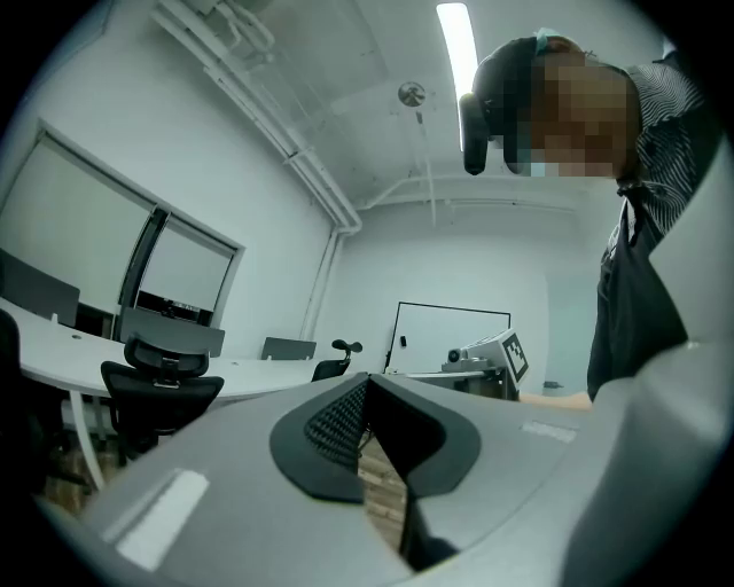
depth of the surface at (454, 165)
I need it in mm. The surface at (454, 165) sits about 1944 millimeters away.
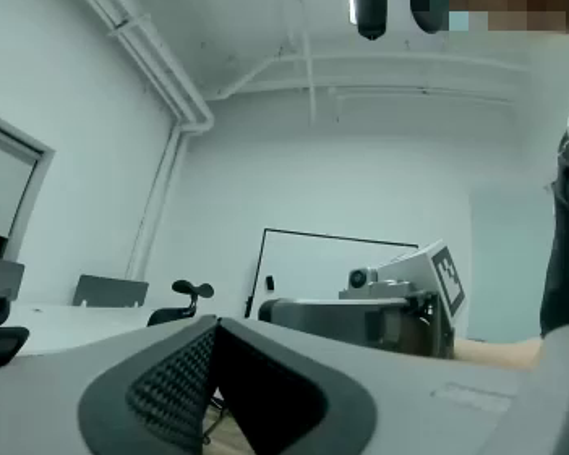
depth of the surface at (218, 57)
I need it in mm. The surface at (218, 57) sits about 2348 millimeters away.
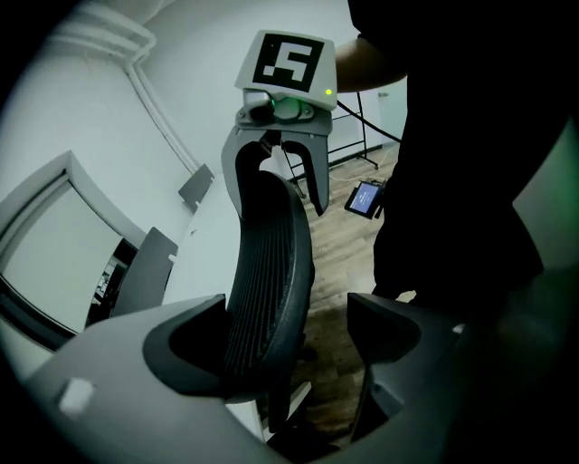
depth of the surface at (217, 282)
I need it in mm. The surface at (217, 282) sits about 546 millimeters away.
